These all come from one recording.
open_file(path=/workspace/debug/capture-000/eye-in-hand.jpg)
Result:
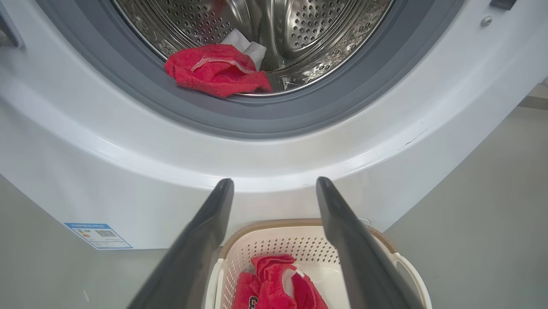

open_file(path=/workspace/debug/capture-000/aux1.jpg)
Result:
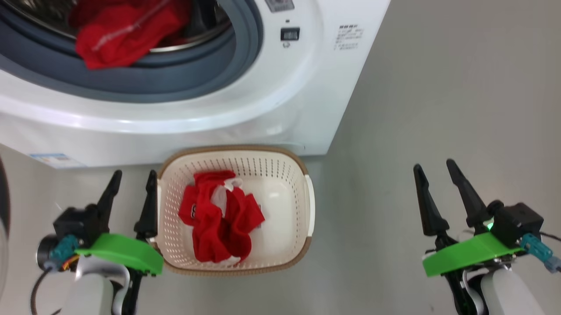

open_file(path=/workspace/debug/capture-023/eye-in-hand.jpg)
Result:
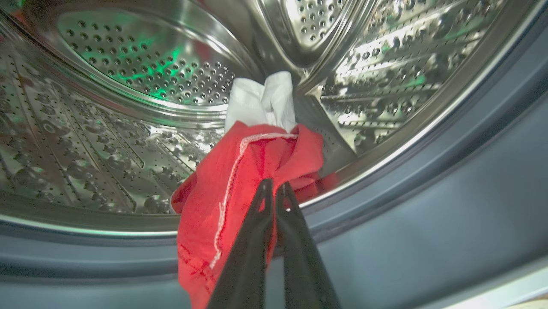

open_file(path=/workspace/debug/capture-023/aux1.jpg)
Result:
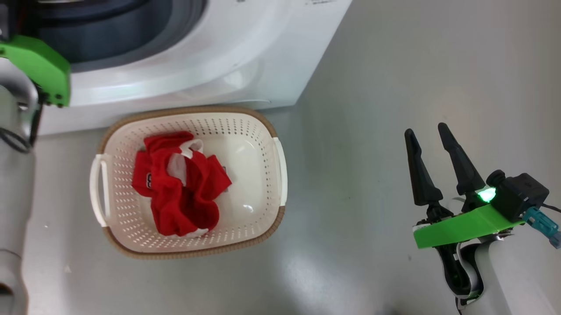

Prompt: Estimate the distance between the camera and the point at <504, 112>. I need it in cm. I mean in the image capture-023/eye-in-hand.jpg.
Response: 10.4 cm, roughly.

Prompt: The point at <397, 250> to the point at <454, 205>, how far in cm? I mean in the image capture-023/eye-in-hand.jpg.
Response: That's roughly 4.2 cm.

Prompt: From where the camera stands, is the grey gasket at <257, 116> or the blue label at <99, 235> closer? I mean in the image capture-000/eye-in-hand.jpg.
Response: The grey gasket is nearer the lens.

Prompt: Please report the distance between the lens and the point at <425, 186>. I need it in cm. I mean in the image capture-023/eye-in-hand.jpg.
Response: Close to 13.0 cm.

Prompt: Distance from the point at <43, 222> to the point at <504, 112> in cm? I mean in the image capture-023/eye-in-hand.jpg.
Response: About 28.7 cm apart.

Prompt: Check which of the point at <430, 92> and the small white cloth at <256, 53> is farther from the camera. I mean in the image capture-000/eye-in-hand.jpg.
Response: Probably the small white cloth at <256, 53>.

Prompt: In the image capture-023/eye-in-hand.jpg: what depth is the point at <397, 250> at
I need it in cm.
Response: Roughly 12.9 cm.

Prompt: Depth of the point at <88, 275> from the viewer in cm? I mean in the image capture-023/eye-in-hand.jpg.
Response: Looks like 12.7 cm.

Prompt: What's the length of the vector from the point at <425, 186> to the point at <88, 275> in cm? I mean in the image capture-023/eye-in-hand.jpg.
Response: Somewhere around 22.3 cm.

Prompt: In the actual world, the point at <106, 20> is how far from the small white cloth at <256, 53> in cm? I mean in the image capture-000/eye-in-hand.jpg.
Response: Somewhere around 28.8 cm.

